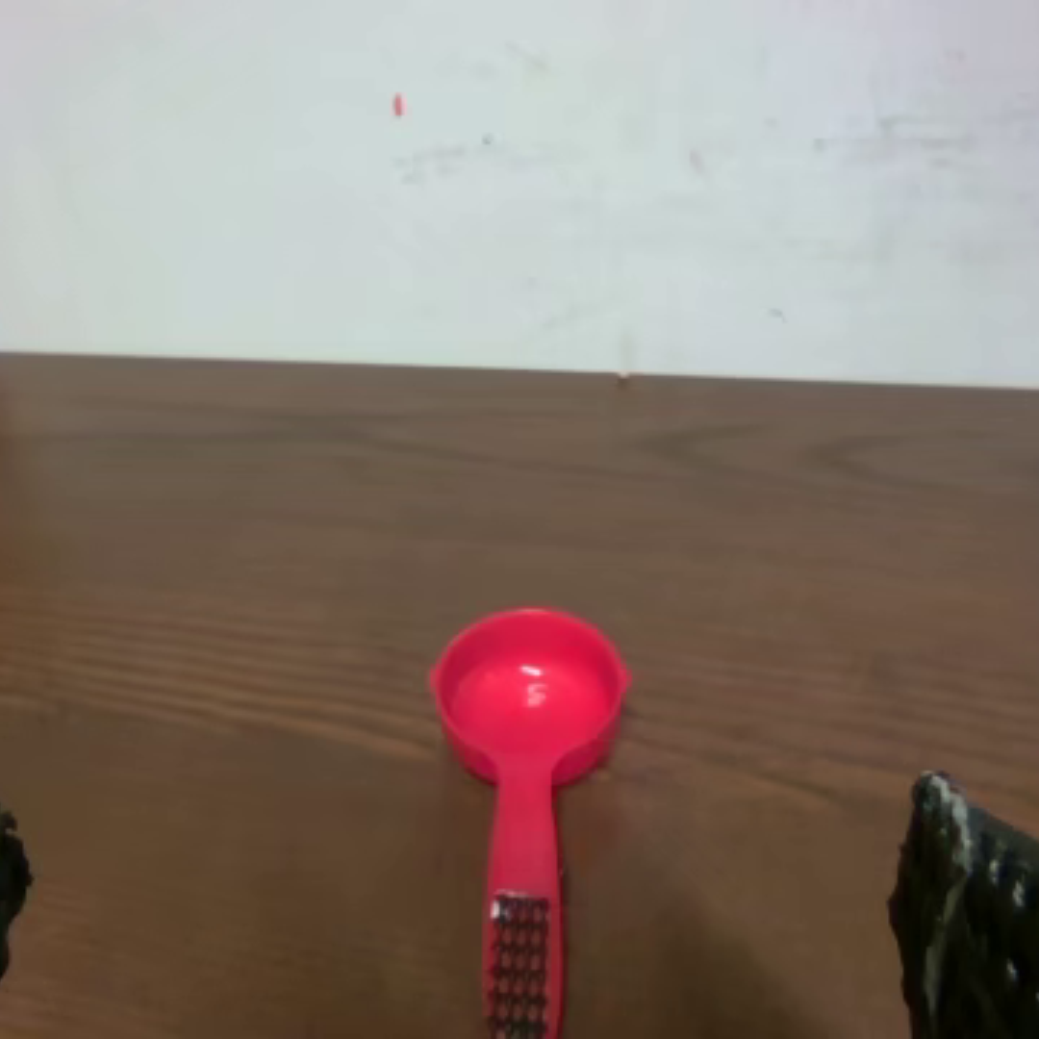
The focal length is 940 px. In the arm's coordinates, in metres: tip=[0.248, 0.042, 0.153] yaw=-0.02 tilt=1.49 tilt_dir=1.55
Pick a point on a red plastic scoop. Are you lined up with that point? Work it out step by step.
Red plastic scoop: at (526, 673)
Spot straight below the gripper: below the image
Gap right in the image ≈ 0.013 m
Gap up in the image ≈ 0.196 m
Image right, in the arm's axes = (cos(yaw), sin(yaw)) = (cos(-0.02), sin(-0.02)) = (1.000, -0.020)
Image up, in the arm's axes = (-sin(yaw), cos(yaw)) = (0.020, 1.000)
Move = gap right × image right + gap up × image up = 0.013 × (1.000, -0.020) + 0.196 × (0.020, 1.000) = (0.017, 0.196) m
Target = tip + move = (0.248, 0.042) + (0.017, 0.196) = (0.265, 0.238) m
Distance to move = √(0.017² + 0.196²) = 0.197 m
Lined up (within 0.02 m)? 0.197 ≥ 0.02, so no
